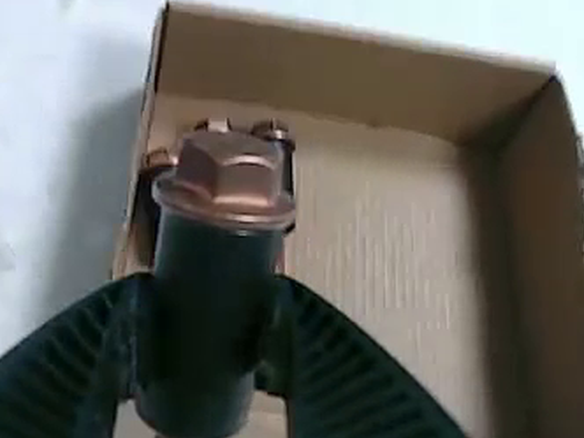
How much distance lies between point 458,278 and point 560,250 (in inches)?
1.52

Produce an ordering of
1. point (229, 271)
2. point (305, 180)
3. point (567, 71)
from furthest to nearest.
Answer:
point (567, 71)
point (305, 180)
point (229, 271)

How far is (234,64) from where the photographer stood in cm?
29.9

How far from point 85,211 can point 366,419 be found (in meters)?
0.204

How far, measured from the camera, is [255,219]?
0.118 metres

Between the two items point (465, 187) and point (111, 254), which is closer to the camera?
point (111, 254)

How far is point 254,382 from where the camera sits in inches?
5.22

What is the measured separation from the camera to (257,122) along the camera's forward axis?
31.8 centimetres

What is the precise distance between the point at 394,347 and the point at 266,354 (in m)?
0.166

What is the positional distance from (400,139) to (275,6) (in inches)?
3.36

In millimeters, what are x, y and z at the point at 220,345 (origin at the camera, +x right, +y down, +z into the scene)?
(-11, 20, 125)

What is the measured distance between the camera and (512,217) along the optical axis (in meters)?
0.316

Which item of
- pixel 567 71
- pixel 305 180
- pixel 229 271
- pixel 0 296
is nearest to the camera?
pixel 229 271

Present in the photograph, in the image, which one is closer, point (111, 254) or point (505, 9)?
point (111, 254)

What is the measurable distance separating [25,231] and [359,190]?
0.418ft

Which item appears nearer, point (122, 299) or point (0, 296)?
point (122, 299)

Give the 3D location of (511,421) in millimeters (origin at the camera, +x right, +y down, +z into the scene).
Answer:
(74, 68, 282)

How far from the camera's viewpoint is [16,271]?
26.7 cm

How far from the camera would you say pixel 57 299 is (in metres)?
0.266

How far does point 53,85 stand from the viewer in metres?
0.307

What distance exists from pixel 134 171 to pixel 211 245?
0.131 m

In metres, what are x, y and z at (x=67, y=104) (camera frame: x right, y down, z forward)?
(-0.088, -0.045, 0.304)

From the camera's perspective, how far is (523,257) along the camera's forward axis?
0.305 metres
